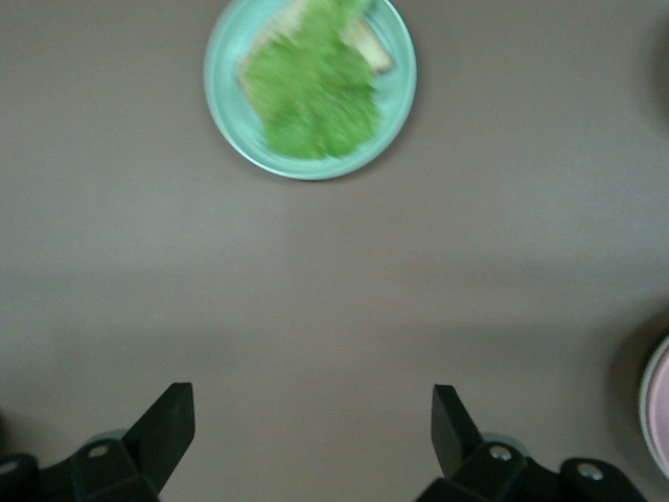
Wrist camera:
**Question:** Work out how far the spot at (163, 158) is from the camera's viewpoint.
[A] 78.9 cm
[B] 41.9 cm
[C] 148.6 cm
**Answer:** B

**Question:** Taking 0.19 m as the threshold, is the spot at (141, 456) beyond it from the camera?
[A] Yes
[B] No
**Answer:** B

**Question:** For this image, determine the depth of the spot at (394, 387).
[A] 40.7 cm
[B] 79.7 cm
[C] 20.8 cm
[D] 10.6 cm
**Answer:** A

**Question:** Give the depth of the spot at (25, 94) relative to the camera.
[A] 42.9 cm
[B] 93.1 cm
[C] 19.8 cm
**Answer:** A

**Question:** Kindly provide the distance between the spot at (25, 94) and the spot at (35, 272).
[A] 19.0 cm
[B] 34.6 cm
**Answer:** A

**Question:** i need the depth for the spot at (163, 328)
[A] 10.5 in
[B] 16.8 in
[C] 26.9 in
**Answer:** B

